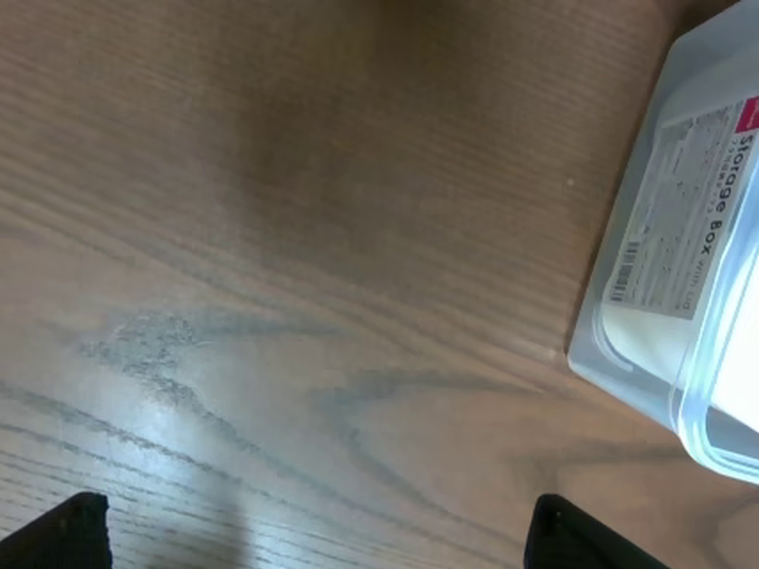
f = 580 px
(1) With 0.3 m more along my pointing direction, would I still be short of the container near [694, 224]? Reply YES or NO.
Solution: NO
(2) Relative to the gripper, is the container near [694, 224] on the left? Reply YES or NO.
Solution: NO
